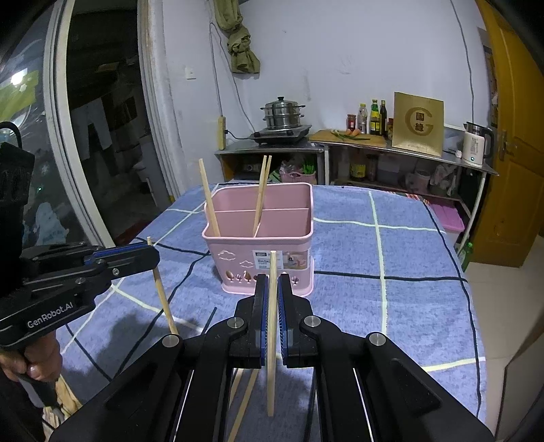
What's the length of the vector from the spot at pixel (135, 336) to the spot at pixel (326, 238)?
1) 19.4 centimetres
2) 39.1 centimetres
2
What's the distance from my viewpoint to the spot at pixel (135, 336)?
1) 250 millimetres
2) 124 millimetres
1
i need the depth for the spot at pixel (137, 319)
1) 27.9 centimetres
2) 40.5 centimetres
1
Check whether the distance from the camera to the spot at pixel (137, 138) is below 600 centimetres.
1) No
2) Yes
2
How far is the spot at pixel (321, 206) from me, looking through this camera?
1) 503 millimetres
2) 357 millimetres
1
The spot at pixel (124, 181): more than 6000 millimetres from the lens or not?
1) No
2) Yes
1
